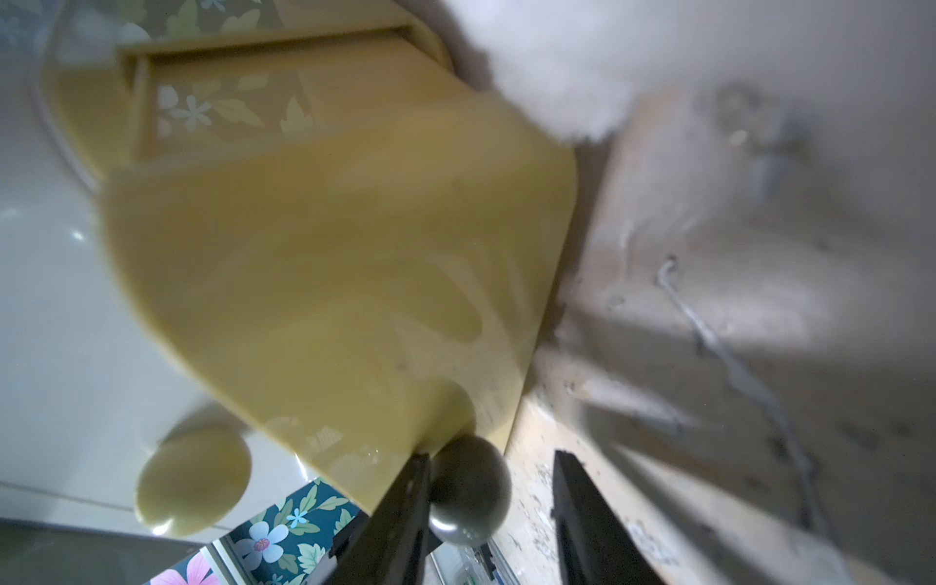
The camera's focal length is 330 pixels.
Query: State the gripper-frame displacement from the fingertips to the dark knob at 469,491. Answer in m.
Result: 0.004 m to the left; 0.003 m down; 0.004 m back
